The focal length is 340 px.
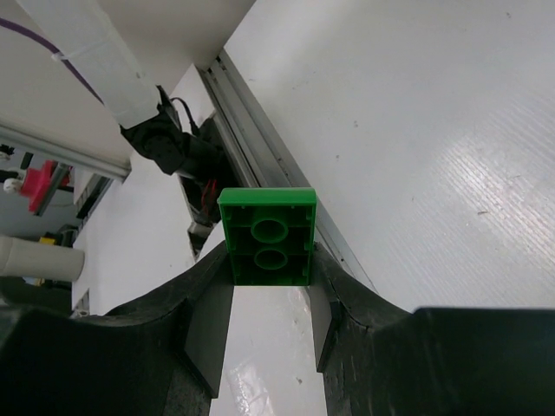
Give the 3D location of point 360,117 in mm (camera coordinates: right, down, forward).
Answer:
(82, -96, 371)

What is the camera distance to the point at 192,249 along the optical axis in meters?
0.53

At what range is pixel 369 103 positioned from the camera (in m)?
0.37

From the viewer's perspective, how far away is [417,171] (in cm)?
30.9

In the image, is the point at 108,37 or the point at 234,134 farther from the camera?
the point at 234,134

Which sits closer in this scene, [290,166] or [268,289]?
[268,289]

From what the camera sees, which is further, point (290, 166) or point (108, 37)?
point (290, 166)

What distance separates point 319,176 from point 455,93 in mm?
158

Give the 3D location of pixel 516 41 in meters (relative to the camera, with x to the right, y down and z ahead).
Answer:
(0.193, -0.137, 0.281)

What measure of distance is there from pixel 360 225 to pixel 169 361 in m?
0.29

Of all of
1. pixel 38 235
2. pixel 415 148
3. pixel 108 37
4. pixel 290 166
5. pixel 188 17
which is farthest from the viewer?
pixel 38 235

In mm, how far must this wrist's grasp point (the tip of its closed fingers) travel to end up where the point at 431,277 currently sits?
181

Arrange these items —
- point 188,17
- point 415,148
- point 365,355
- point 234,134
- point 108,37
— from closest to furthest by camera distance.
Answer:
point 365,355 → point 415,148 → point 108,37 → point 234,134 → point 188,17

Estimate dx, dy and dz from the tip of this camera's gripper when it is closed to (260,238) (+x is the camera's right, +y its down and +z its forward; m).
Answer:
(-0.002, -0.008, -0.036)

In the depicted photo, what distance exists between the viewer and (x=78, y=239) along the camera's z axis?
35.88 inches

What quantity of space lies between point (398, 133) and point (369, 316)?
0.967 ft

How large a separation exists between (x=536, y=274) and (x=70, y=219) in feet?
9.54

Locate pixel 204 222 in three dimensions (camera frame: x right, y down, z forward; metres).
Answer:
(-0.122, 0.025, 0.514)

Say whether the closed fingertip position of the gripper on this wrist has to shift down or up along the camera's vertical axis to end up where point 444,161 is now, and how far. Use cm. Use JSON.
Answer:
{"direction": "up", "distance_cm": 5.7}

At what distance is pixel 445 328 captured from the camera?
1.29 inches

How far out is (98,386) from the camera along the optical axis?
1.83 inches

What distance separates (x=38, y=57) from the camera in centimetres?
59.2

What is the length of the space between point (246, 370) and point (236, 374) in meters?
0.02

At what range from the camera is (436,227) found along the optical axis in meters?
0.28

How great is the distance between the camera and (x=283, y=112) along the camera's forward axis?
18.37 inches

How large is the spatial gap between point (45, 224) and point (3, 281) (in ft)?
3.40

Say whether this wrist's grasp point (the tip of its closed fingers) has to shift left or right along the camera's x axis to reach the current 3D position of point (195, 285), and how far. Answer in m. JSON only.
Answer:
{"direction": "left", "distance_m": 0.019}
